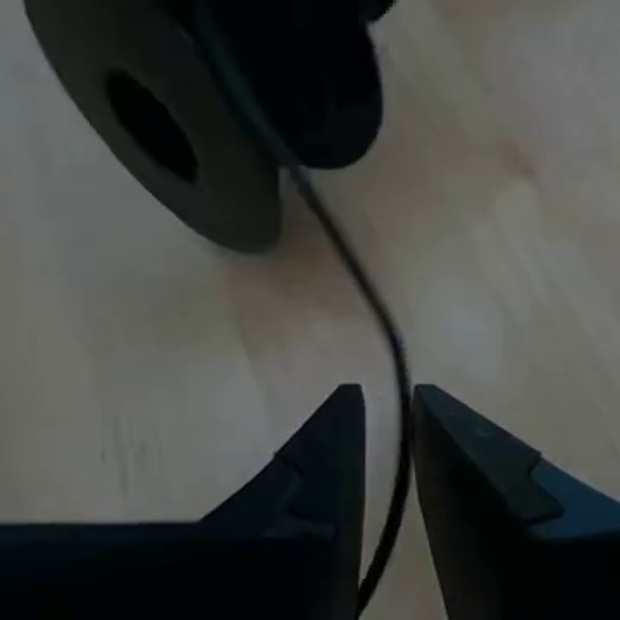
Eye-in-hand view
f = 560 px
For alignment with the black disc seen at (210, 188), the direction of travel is left.
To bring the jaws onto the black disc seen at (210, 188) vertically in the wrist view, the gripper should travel 38 mm up.
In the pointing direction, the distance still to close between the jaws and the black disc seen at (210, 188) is 30 mm.
